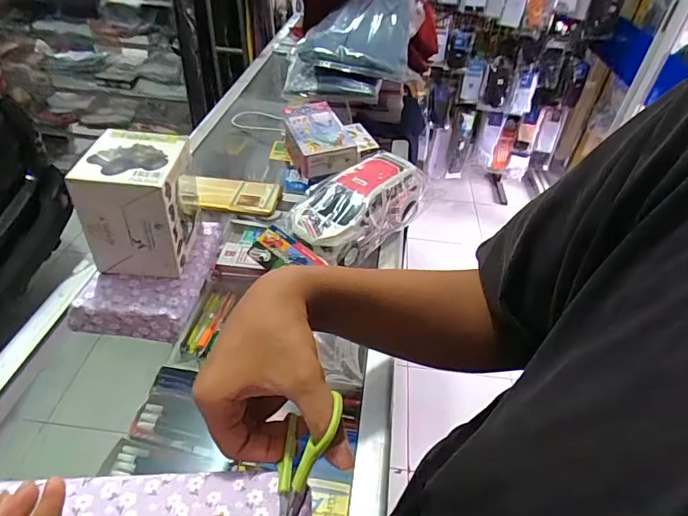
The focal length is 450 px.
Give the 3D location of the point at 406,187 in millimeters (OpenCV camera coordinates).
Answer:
(82, -93, 591)

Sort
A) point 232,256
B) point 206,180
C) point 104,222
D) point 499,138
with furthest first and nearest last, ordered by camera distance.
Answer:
1. point 499,138
2. point 232,256
3. point 206,180
4. point 104,222

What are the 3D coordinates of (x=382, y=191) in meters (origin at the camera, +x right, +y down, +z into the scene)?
(0.047, -0.081, 0.545)

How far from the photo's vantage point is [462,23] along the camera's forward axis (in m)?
2.07

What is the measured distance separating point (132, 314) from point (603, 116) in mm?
2299

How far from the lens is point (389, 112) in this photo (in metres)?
0.84

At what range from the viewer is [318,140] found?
64.6cm

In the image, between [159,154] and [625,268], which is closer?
[625,268]

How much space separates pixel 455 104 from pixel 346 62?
1.69 meters

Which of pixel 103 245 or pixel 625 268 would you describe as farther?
pixel 103 245

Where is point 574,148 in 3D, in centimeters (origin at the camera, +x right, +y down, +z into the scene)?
(123.5, -58.7, 240.2)

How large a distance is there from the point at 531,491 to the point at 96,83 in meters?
2.25

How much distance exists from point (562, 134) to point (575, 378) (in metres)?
2.33

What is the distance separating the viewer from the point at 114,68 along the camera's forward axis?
1912mm

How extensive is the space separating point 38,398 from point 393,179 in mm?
743

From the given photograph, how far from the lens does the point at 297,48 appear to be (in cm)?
76.3

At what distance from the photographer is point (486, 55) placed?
6.989 ft

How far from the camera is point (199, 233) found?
51.5cm

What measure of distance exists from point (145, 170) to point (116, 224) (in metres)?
0.06

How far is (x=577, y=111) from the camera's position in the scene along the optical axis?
88.72 inches

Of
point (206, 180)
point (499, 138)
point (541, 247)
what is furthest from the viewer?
point (499, 138)

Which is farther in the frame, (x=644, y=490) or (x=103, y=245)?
(x=103, y=245)

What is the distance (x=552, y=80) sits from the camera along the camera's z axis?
2.12 m
